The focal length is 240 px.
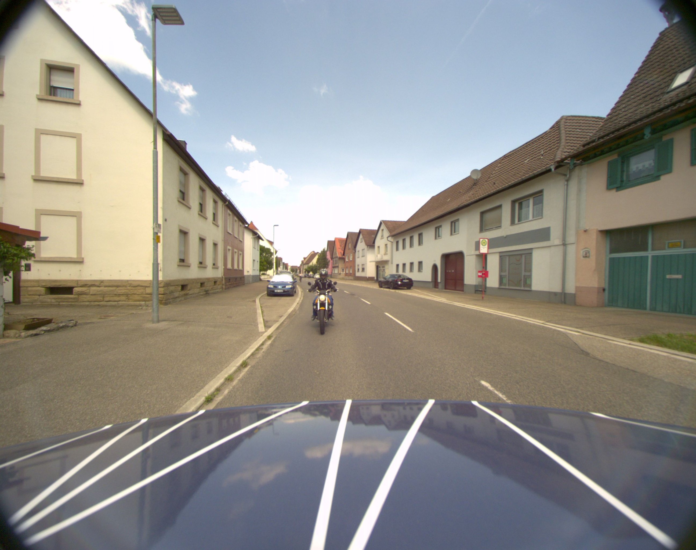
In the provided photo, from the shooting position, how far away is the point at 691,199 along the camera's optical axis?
23.0ft

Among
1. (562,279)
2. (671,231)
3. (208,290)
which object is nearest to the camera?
(671,231)

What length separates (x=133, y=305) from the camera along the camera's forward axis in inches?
373

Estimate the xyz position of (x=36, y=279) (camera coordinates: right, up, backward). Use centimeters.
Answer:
(-1124, -5, -879)

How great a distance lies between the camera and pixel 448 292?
18.0 metres

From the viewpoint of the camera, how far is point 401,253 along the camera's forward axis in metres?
28.6

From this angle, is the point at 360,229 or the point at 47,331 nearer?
the point at 47,331

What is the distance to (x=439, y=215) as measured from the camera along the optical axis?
754 inches

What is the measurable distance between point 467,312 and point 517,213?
7297 mm

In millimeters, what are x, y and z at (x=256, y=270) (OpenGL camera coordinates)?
(-13500, 1089, -35415)

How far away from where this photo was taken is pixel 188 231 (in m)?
12.3

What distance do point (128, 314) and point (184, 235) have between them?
4.70m

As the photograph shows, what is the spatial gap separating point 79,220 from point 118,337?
6632mm

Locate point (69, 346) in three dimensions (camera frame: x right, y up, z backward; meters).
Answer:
(-5.71, -1.41, -4.99)

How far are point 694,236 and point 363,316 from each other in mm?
10251

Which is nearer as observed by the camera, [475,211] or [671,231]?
[671,231]

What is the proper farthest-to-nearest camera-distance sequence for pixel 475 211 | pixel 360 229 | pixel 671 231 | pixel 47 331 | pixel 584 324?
pixel 360 229 > pixel 475 211 > pixel 671 231 > pixel 584 324 > pixel 47 331

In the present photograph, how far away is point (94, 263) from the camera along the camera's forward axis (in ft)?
30.1

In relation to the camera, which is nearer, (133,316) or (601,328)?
(601,328)

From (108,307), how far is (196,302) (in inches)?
128

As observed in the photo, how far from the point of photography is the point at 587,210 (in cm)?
966

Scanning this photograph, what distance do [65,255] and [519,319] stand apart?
52.4 ft

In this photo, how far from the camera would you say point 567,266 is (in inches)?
404
